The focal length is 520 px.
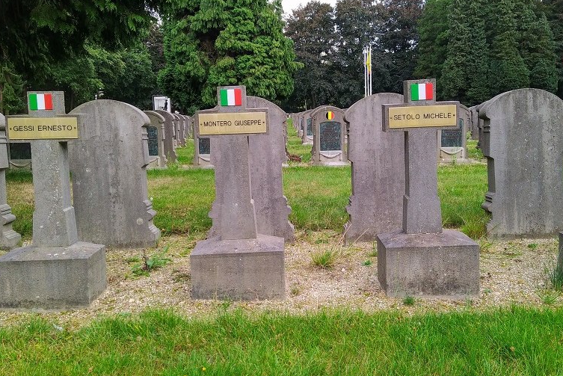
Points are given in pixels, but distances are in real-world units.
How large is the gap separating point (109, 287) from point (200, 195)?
4939 mm

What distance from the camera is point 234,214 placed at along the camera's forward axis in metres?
4.72

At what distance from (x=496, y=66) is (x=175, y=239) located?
41426 mm

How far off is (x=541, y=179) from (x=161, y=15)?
7.13 metres

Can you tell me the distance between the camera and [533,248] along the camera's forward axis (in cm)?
606

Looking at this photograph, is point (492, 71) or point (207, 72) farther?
point (492, 71)

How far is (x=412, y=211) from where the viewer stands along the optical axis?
183 inches

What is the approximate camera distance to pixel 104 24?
29.4 feet

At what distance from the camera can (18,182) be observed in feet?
38.9

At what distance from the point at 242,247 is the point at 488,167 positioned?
12.4 ft

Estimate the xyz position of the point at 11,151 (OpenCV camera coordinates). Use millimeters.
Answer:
(-7353, -1002, 14358)

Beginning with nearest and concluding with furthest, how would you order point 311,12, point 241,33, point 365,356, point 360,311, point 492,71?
point 365,356, point 360,311, point 241,33, point 492,71, point 311,12

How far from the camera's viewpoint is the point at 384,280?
4.54 m

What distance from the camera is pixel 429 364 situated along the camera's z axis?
3038mm

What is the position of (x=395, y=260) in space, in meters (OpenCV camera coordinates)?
(0.97, 0.62, 4.41)

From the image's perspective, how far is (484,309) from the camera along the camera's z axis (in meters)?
4.03

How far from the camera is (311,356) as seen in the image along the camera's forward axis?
3.19 meters

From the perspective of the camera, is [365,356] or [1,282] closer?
[365,356]

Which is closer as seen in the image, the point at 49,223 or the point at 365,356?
the point at 365,356

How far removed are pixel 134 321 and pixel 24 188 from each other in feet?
27.5

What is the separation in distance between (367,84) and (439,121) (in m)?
40.0

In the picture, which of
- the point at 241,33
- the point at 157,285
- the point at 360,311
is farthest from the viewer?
the point at 241,33

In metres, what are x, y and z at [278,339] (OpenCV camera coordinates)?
(-0.02, 1.01, 3.48)
